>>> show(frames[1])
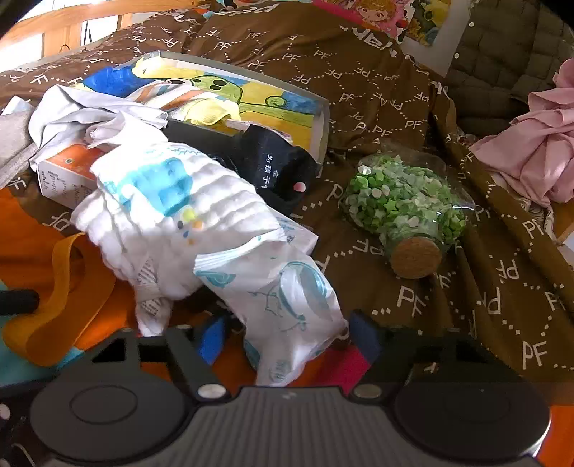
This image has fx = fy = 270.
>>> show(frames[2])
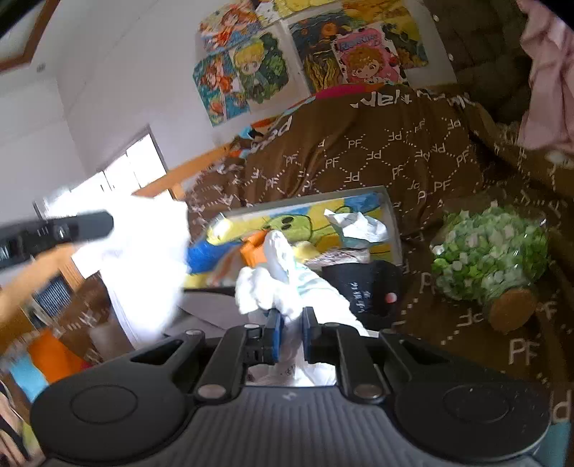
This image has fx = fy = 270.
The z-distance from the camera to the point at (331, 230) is 445 millimetres.
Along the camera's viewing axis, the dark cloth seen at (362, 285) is 267 millimetres out.
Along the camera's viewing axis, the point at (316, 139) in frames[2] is 606 millimetres out.
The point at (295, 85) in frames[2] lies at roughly 1001 millimetres from the camera.
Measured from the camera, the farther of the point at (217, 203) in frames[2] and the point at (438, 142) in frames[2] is the point at (217, 203) in frames[2].
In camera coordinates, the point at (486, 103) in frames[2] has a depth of 470 millimetres.
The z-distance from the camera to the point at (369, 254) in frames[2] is 323 millimetres.
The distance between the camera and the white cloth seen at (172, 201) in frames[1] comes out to 165 millimetres.
